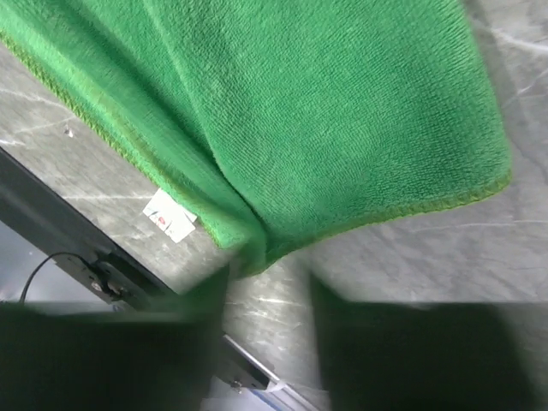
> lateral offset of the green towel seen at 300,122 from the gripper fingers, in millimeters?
11 millimeters to the right.
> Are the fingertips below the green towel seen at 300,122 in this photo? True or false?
True.
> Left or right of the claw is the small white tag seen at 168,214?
Left.
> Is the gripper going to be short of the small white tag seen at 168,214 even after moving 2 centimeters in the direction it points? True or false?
True.
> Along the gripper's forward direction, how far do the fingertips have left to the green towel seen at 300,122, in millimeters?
Approximately 8 millimeters.
